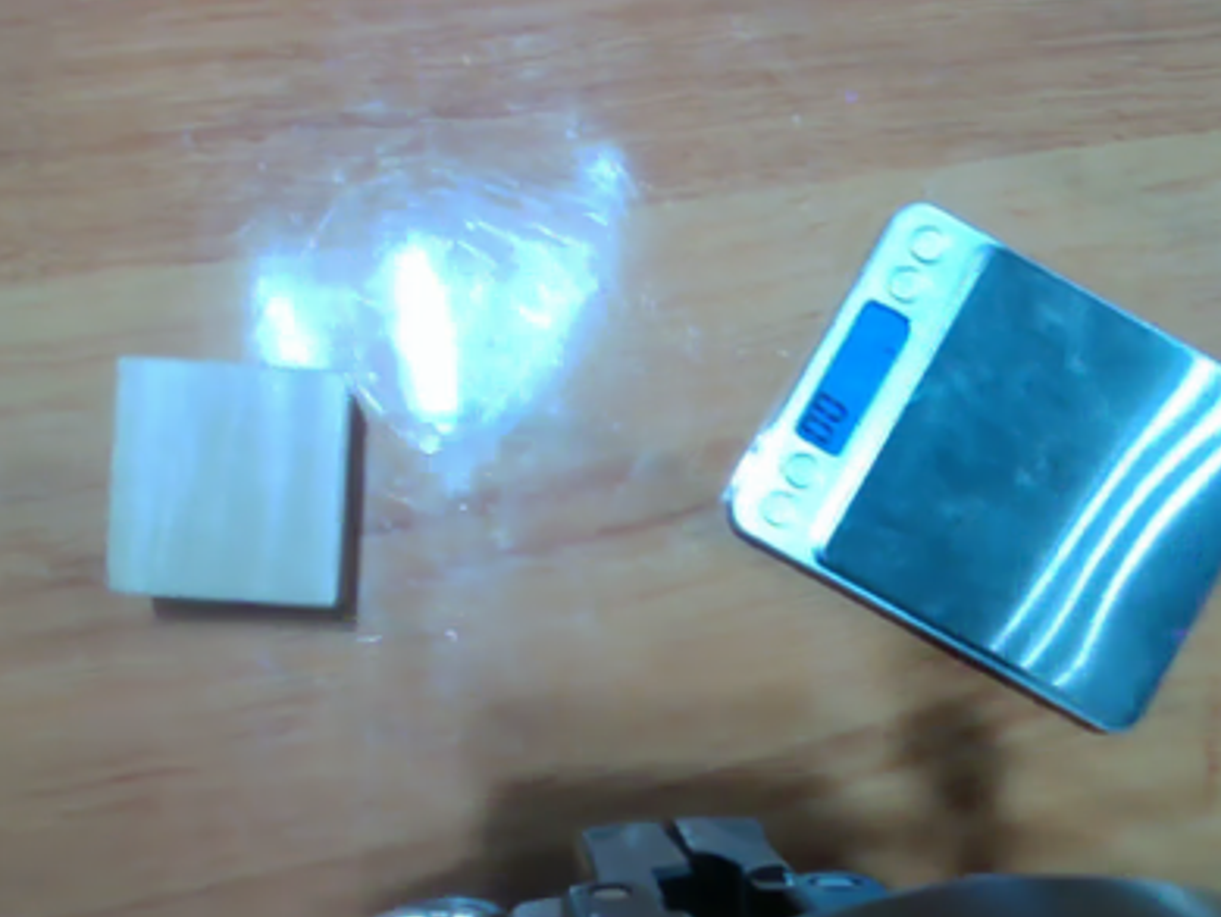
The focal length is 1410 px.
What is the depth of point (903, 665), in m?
0.412
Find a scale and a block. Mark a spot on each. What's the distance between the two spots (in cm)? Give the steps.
Scale: pixel (1009, 467), depth ≈ 39.6 cm
Block: pixel (230, 477), depth ≈ 36.1 cm
Gap in the image plane ≈ 21.3 cm
Depth gap = 39.6 − 36.1 = 3.5 cm
Straight-line distance = √(gap in the image plane² + depth gap²) = √(21.3² + 3.5²) = 21.6 cm
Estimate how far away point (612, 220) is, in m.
0.414
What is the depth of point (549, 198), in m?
0.414
